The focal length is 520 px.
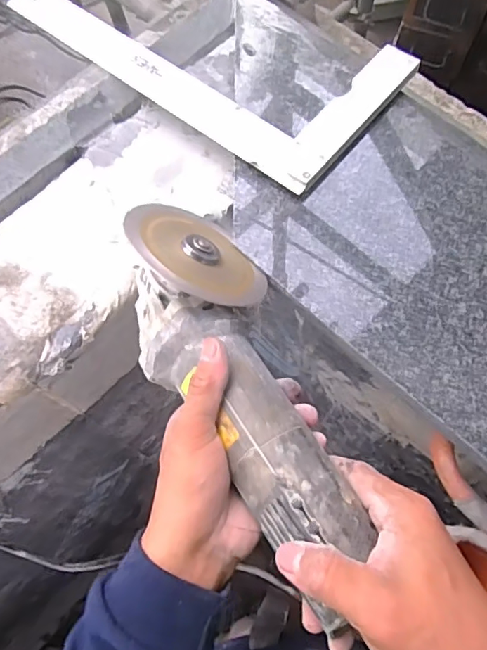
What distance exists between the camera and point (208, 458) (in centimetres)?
29.7

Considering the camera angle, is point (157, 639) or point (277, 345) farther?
point (277, 345)

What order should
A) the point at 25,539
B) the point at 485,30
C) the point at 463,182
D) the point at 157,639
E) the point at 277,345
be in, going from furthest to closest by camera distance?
1. the point at 485,30
2. the point at 277,345
3. the point at 25,539
4. the point at 463,182
5. the point at 157,639

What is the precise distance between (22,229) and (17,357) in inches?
4.40

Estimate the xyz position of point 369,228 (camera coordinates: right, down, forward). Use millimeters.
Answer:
(97, -74, 400)

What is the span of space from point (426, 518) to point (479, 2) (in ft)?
5.26

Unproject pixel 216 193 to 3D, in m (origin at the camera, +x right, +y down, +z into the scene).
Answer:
(-0.023, -0.112, 0.444)

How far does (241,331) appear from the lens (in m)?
0.35

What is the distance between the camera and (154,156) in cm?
46.2

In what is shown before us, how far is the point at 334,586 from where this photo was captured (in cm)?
24.5

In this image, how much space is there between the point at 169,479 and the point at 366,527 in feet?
0.37

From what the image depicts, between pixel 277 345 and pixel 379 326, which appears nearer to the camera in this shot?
pixel 379 326

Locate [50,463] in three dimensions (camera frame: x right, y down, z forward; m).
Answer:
(-0.196, 0.141, 0.539)

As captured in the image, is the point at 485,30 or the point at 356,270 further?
the point at 485,30

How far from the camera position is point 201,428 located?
30.4cm

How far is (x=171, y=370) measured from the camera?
0.35 metres

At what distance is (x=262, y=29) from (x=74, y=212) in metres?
0.24

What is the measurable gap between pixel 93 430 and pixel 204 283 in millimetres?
285

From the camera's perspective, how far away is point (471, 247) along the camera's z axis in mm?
392

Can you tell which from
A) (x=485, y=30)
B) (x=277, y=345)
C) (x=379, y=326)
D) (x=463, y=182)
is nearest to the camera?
(x=379, y=326)

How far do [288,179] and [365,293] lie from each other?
10.9cm

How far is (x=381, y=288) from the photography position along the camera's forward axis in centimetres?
38.2

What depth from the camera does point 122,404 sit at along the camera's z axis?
572 mm
